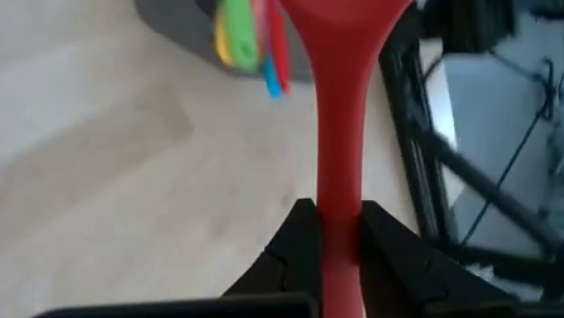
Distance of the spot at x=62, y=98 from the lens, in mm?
approx. 266 millimetres
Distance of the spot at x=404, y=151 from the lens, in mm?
approx. 567 millimetres
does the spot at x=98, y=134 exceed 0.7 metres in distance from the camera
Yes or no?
no
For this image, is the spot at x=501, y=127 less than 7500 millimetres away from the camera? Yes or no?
yes
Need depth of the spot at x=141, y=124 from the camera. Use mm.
approx. 305 millimetres
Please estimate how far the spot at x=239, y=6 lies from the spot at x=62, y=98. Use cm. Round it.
approx. 13 centimetres
